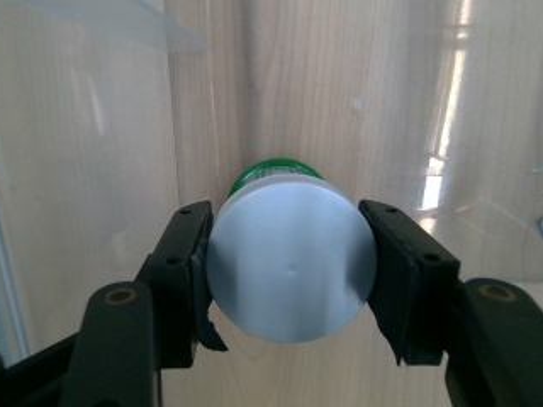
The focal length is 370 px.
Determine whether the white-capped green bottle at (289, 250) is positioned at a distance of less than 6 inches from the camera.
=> Yes.
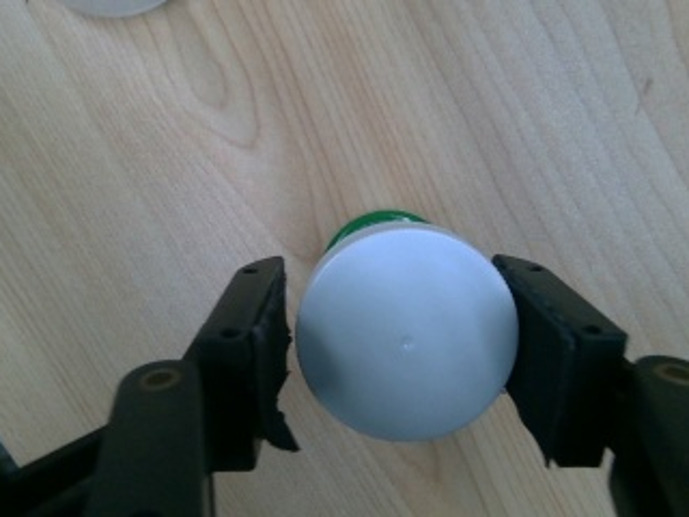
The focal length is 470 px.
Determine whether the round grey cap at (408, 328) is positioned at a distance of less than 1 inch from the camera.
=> No.
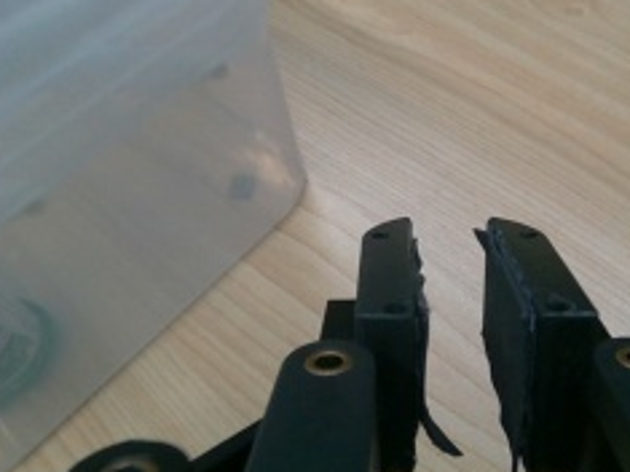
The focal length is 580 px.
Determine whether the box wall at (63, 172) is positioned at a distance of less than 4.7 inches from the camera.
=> No.
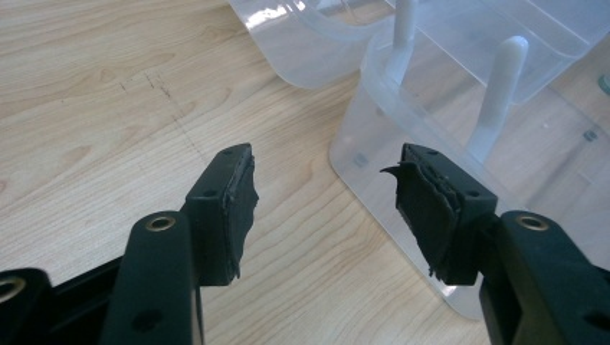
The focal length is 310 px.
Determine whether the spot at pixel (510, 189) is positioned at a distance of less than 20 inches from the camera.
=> Yes.
